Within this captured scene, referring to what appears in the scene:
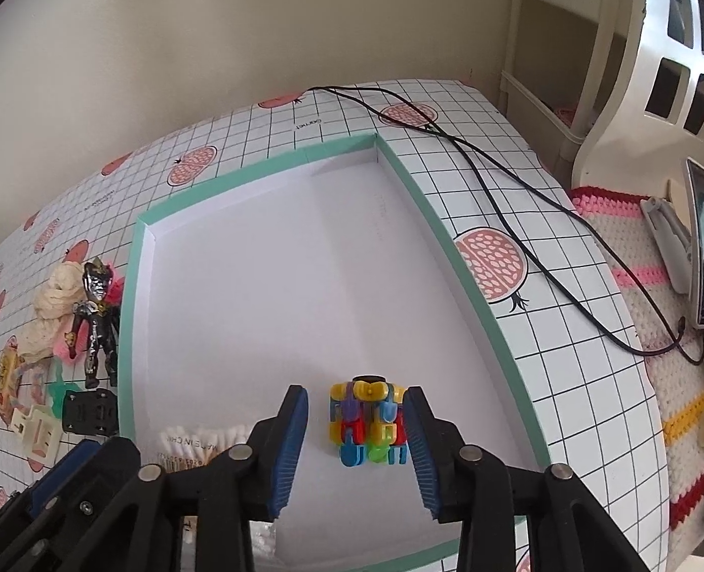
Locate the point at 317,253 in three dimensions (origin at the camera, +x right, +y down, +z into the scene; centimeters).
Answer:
(-2.5, -2.4, 22.5)

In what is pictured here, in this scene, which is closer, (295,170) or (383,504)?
(383,504)

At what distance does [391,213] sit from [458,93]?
26.5 cm

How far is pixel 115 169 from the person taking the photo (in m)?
0.37

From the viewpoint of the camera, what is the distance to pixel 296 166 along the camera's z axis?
260mm

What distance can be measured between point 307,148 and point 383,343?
6.98 inches

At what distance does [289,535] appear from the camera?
0.13 metres

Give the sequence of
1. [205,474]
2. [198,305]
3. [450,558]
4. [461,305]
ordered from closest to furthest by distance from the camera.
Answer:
[205,474], [450,558], [461,305], [198,305]

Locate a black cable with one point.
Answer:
[507,176]

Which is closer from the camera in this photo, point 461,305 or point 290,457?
point 290,457

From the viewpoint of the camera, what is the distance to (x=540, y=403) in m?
0.16

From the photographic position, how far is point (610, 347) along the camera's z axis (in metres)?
0.17

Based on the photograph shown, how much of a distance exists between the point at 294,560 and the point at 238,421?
0.09 meters

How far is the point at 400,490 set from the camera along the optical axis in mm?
141

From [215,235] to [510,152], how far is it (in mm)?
300

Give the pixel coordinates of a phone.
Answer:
(703, 253)

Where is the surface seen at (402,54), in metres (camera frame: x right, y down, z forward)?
(0.079, -0.368, 0.389)

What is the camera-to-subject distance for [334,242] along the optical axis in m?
0.23

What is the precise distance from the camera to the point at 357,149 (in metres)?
0.26
